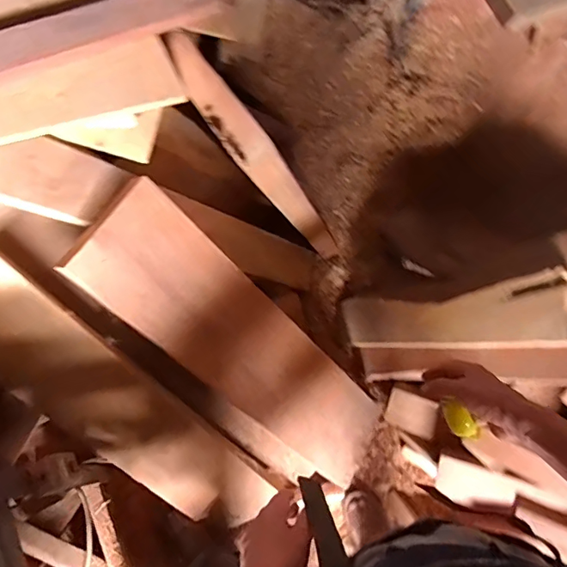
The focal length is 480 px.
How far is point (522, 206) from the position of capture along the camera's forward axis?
1.377 metres

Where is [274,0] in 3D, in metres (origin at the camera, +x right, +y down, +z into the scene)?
(-0.030, -0.925, 1.523)

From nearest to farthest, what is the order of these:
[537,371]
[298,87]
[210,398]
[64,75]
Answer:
[64,75] < [537,371] < [210,398] < [298,87]

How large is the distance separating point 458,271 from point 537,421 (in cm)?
75.6

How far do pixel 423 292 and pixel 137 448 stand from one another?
829 mm

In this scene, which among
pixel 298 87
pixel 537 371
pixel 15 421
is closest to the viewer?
pixel 537 371

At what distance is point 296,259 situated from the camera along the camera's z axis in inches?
54.00

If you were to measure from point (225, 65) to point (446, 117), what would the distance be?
66.6cm

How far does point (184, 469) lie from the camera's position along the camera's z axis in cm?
111.5

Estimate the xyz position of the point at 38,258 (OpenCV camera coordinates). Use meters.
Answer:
(-0.465, -0.048, 0.894)

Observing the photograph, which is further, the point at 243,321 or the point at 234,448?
the point at 234,448

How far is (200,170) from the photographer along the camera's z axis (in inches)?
44.32

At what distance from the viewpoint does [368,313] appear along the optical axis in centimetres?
129.4

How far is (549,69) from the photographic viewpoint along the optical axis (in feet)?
4.203

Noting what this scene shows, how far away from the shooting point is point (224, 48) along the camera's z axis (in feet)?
4.283

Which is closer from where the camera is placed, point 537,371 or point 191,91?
point 191,91

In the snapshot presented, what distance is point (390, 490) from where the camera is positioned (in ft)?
4.256

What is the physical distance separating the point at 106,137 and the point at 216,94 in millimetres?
209

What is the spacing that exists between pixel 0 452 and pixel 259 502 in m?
0.660

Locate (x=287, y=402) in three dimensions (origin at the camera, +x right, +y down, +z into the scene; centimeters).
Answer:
(0.8, 26.9, 110.4)

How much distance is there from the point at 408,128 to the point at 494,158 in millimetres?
280

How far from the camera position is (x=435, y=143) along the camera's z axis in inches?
56.96

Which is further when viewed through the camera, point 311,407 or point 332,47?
point 332,47
